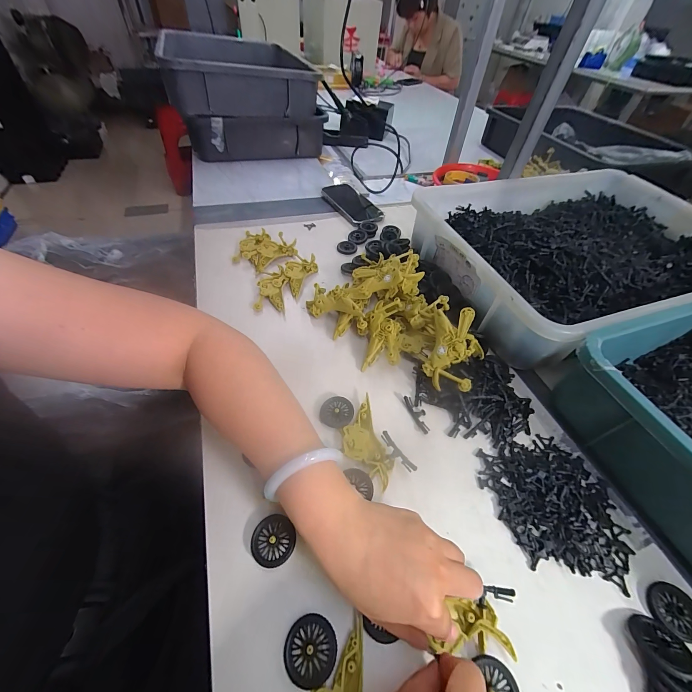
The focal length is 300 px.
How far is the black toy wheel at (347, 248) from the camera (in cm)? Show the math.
Edge pixels: (336, 247), (357, 247)
Actual span ≈ 4.0 cm
Apparent span = 357 − 336 = 21 px
Distance from the camera = focal length × actual span / apparent span = 300 × 4.0 / 21 = 57.1 cm
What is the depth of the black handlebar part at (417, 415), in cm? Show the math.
Edge pixels: (404, 395), (427, 434)
Actual span ≈ 5.2 cm
Apparent span = √((427 − 404)² + (434 − 395)²) = 45 px
Distance from the camera = focal length × actual span / apparent span = 300 × 5.2 / 45 = 34.7 cm
